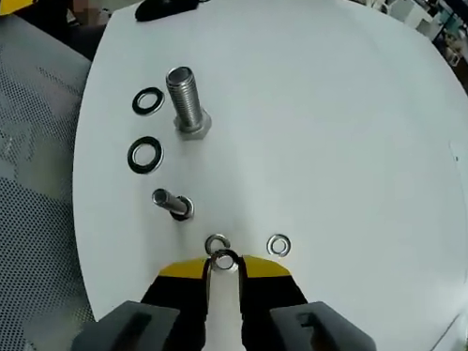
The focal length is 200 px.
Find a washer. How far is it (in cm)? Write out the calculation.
Location: (142, 169)
Edge pixels: (131, 169), (158, 141)
Size in the image = √((158 - 131)² + (169 - 141)²) = 39 px
Actual size ≈ 3.5 cm
Depth = focal length · actual size / size in the image = 200 · 3.5 / 39 = 17.9 cm
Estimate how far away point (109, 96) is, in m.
0.199
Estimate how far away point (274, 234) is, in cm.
14.8
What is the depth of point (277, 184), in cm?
16.0
